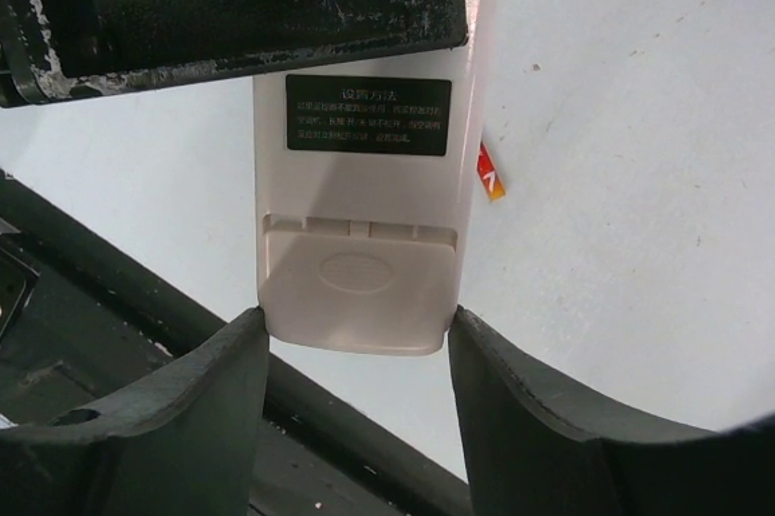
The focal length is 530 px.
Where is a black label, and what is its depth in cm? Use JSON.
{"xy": [366, 115], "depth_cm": 12.1}
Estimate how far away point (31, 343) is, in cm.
38.3
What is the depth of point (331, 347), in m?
0.145
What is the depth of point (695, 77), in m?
0.306
